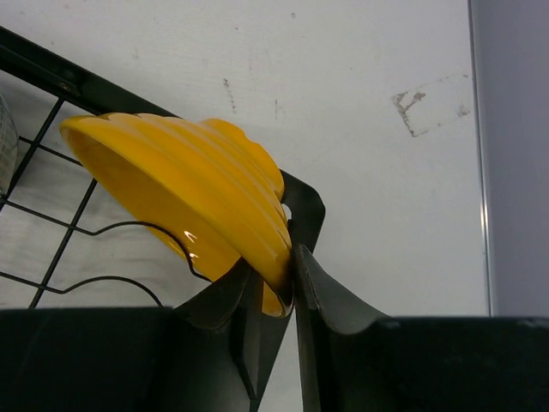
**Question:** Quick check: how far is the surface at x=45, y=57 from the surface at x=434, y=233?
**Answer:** 32.0 cm.

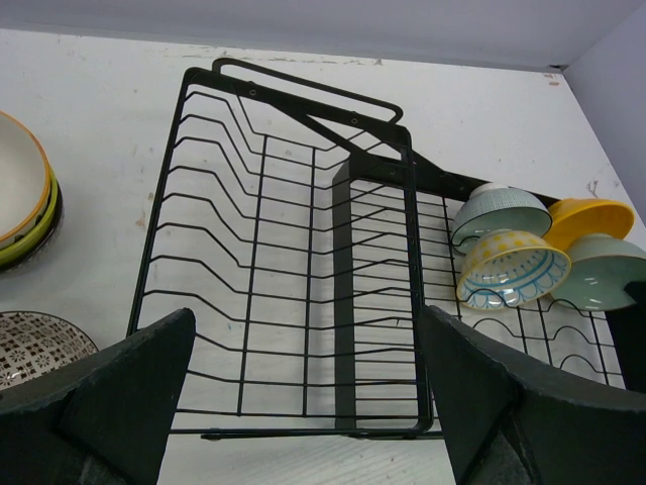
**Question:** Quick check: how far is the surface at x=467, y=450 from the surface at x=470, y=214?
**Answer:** 36.6 cm.

